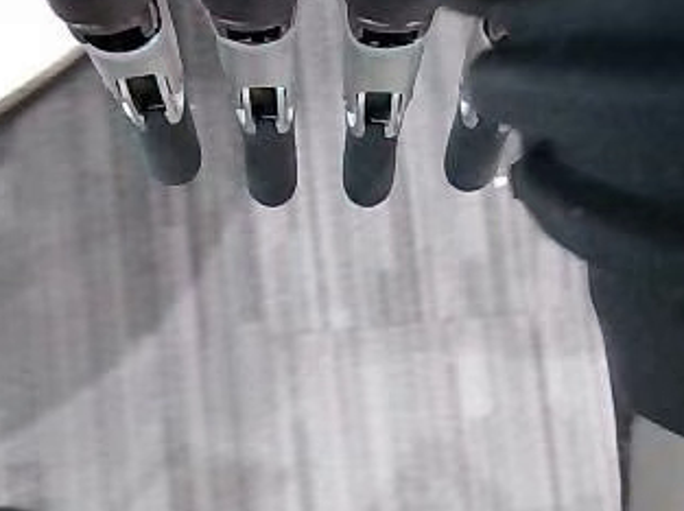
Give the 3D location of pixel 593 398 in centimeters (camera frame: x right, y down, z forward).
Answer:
(27.9, 15.9, 71.7)

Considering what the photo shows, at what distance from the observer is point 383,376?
0.633 metres

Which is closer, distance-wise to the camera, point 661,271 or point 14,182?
point 661,271

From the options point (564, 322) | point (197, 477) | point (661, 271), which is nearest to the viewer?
point (661, 271)

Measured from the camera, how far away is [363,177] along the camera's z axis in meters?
0.203

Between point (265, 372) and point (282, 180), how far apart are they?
0.411 meters

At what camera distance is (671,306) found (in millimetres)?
69

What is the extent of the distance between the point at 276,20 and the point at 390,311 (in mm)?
516

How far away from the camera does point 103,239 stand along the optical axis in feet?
1.910

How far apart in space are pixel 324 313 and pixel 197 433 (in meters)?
0.163

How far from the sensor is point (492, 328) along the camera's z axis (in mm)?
689

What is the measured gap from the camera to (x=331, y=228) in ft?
2.140

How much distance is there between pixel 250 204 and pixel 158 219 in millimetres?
85

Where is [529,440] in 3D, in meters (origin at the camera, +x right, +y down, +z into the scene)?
(0.198, 0.194, 0.673)

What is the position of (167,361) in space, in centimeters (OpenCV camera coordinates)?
(-15.4, 9.4, 57.1)

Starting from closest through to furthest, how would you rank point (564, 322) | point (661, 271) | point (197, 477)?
point (661, 271) < point (197, 477) < point (564, 322)

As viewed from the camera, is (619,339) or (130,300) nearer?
(619,339)

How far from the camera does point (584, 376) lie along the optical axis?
0.717 meters

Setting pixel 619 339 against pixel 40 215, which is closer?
pixel 619 339

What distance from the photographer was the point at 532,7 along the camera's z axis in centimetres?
6.9

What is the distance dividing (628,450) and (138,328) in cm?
53.7

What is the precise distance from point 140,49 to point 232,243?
1.613ft

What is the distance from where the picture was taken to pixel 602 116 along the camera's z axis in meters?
0.067
